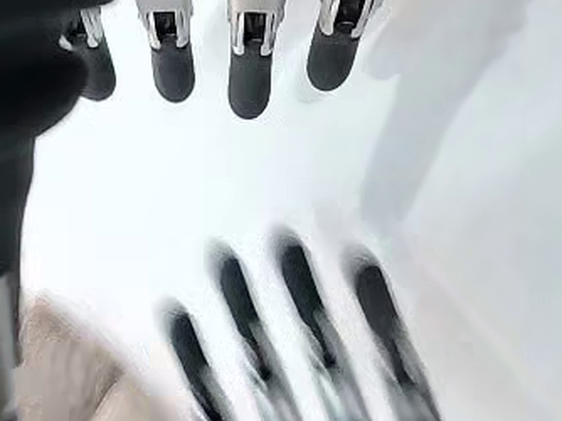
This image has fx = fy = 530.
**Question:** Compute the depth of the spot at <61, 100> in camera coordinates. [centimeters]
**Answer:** Close to 5.9 cm.

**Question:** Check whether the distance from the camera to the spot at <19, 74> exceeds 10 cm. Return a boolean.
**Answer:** False

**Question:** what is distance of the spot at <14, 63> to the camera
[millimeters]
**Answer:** Roughly 53 mm.

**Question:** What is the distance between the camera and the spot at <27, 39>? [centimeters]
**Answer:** Roughly 5.3 cm.

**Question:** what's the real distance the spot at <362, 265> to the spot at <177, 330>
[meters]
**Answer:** My estimate is 0.079 m.

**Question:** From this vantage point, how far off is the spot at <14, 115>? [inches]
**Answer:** 2.1 in from the camera.

